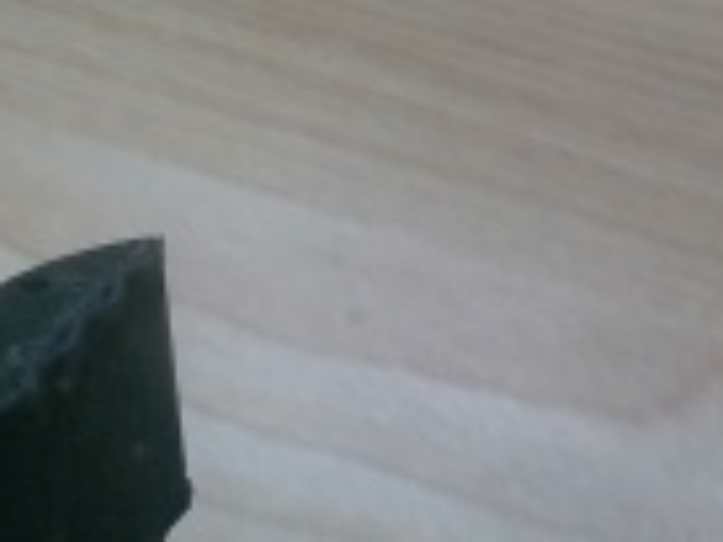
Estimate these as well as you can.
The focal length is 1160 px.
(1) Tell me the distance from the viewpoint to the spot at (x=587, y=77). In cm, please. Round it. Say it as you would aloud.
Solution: seventeen centimetres
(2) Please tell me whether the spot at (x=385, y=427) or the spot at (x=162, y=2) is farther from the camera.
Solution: the spot at (x=162, y=2)
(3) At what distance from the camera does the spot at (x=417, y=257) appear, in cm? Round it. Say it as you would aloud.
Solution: sixteen centimetres
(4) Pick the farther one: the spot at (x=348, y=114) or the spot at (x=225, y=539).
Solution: the spot at (x=348, y=114)
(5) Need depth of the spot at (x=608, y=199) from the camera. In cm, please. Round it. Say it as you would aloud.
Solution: sixteen centimetres
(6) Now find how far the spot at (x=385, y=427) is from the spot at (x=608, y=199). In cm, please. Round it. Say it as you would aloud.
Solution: four centimetres
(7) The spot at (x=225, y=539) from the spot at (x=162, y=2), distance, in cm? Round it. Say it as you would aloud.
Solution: nine centimetres
